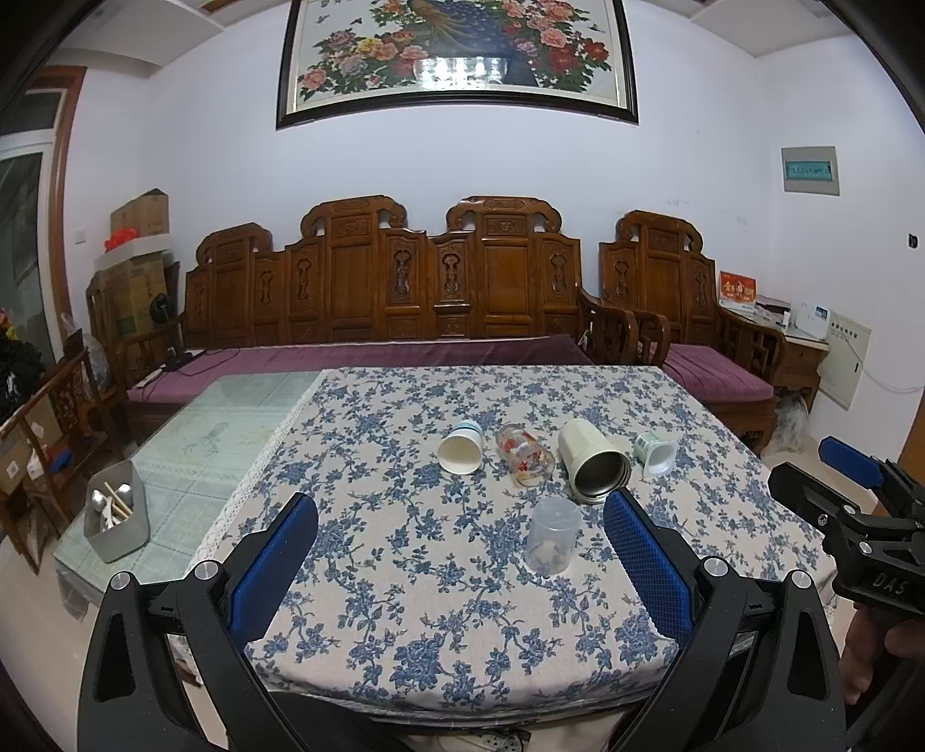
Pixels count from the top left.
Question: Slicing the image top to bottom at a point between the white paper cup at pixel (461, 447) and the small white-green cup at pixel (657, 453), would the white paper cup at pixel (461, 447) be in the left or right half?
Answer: Left.

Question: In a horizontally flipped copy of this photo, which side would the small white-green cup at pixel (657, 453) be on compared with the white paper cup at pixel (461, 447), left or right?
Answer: Left.

